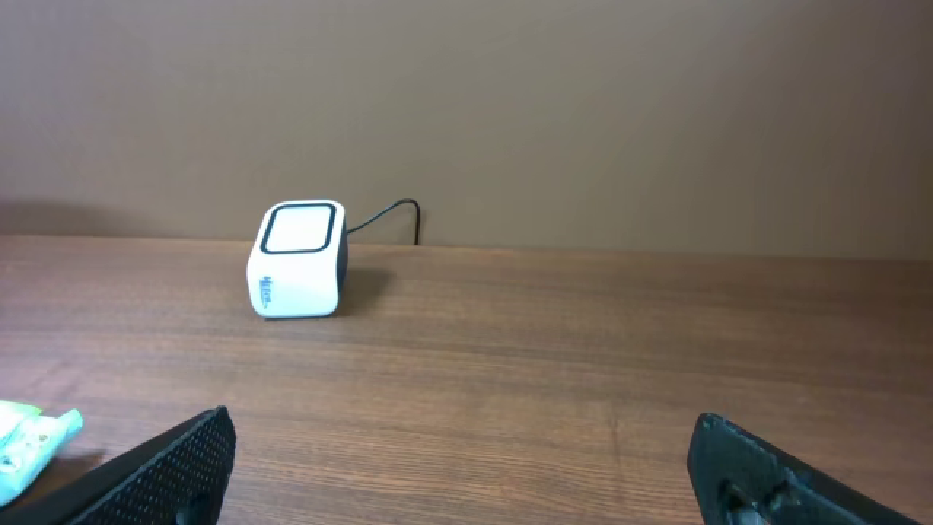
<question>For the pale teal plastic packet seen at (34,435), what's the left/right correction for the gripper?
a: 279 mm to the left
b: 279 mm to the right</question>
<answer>a</answer>
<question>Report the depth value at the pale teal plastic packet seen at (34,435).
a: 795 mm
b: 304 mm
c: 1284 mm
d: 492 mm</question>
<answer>b</answer>
